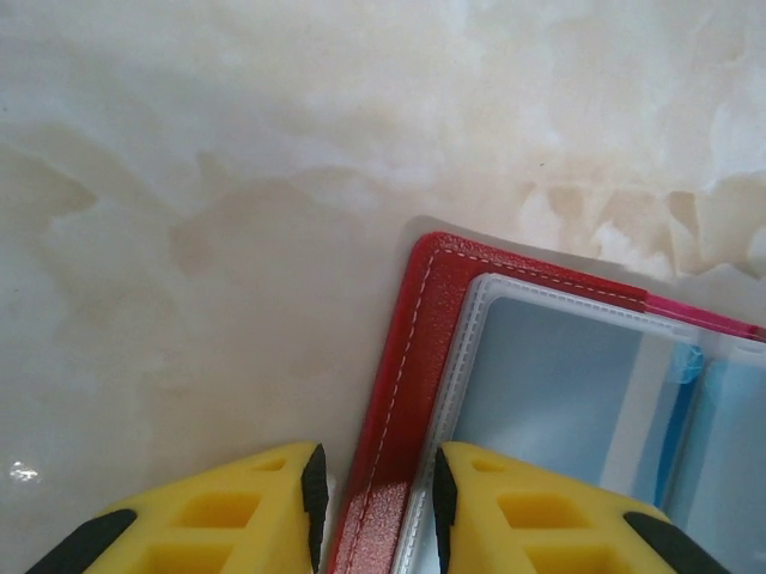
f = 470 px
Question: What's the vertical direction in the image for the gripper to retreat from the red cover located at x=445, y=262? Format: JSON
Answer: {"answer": "down"}

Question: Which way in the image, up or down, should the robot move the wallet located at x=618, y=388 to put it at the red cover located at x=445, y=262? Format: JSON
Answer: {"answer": "up"}

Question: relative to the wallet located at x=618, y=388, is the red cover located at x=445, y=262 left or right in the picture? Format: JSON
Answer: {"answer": "left"}

